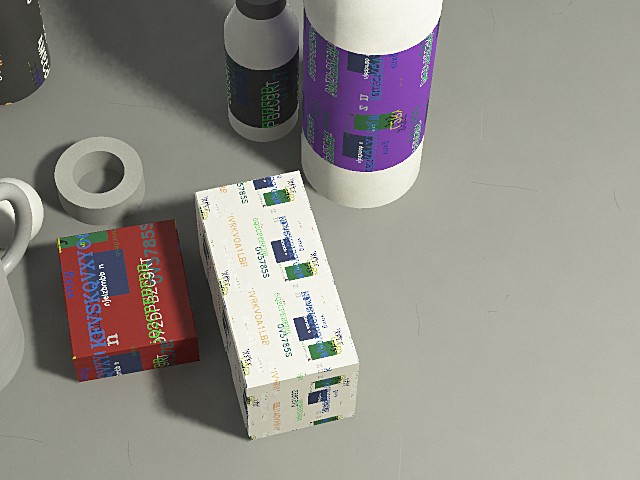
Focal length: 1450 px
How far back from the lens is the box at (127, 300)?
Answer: 83.2 centimetres
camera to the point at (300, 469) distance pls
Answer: 81.2 centimetres
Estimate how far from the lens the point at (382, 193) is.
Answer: 89.5 centimetres
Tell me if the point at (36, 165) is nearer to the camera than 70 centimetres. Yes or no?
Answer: no
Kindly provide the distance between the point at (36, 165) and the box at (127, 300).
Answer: 13.7 centimetres
